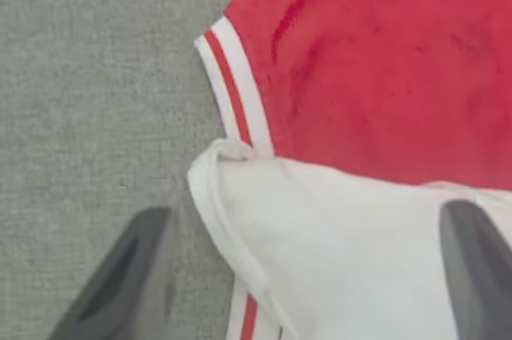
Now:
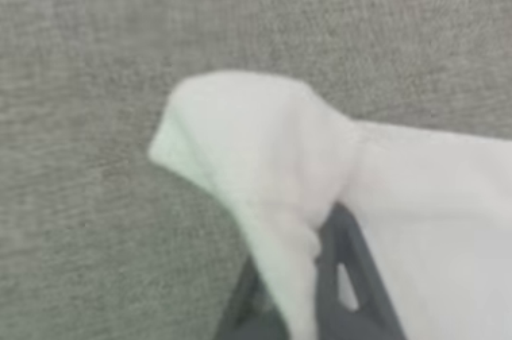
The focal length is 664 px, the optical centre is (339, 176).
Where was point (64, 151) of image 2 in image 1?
out of view
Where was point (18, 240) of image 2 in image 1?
out of view
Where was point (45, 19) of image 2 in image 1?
out of view
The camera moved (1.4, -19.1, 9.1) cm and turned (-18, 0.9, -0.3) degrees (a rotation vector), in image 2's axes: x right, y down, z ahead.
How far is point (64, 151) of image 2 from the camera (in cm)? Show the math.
In image 1: out of view, so can't triangulate
Estimated depth ≈ 13.5 cm
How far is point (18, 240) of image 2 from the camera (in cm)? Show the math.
In image 1: out of view, so can't triangulate
Estimated depth ≈ 13.2 cm
